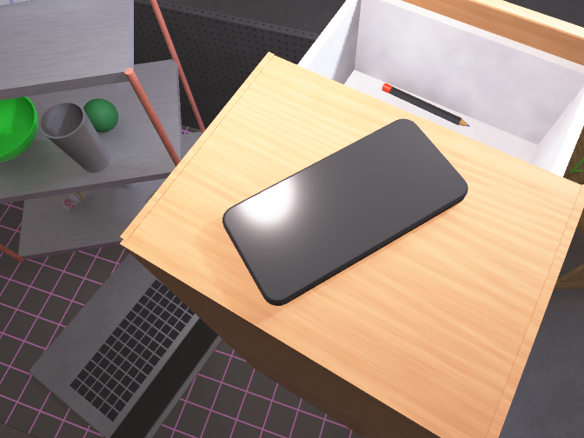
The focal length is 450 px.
the laptop seen at (127, 355)/the pencil seen at (424, 105) farther from lens: the laptop
foreground pick, the spot at (426, 247) vs the cup seen at (79, 140): the spot at (426, 247)
depth to the spot at (160, 348): 86cm
the cup seen at (79, 140)–the pencil seen at (424, 105) distance: 50cm
far object the spot at (64, 323) vs the spot at (224, 255): the spot at (64, 323)
which farther the spot at (61, 186) or the spot at (350, 301): the spot at (61, 186)
the spot at (395, 100) → the spot at (224, 255) length: 28cm
depth reading for the spot at (395, 100): 46cm
